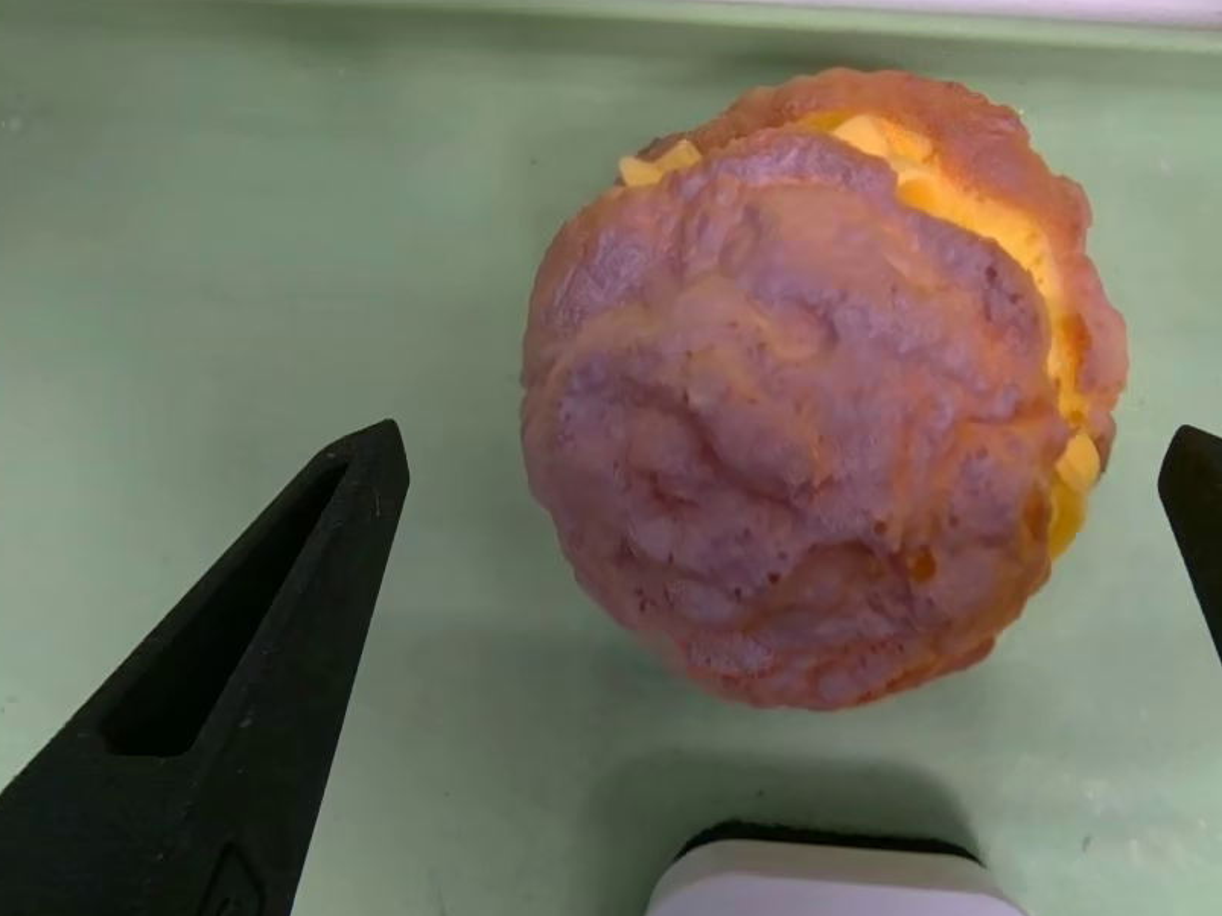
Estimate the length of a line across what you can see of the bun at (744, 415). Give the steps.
Real size: about 7.1 cm
Edge pixels: (528, 481), (1111, 306)
Size in the image = sqrt((1111 - 528)^2 + (481 - 306)^2) = 609 px
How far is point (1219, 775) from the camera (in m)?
0.155
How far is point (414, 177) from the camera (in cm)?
14.9
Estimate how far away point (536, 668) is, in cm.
15.8
